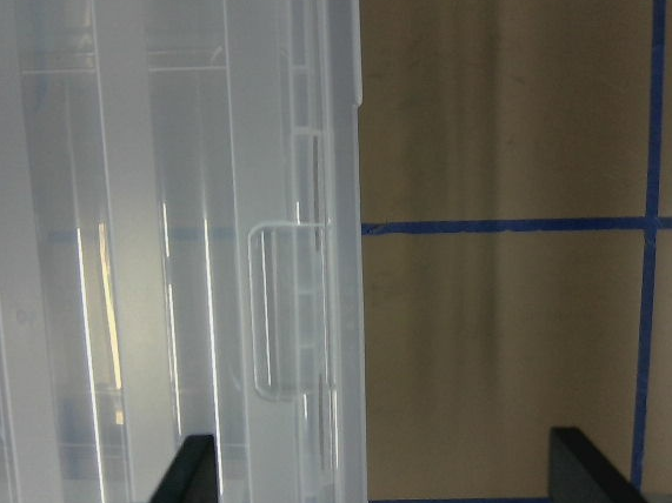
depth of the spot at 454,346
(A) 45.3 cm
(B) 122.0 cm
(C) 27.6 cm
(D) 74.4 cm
A
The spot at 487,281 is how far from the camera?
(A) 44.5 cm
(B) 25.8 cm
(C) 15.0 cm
A
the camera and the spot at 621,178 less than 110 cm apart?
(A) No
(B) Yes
B
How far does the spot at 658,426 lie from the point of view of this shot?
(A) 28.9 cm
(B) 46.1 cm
B
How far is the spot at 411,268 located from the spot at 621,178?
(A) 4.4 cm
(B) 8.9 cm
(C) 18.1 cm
C
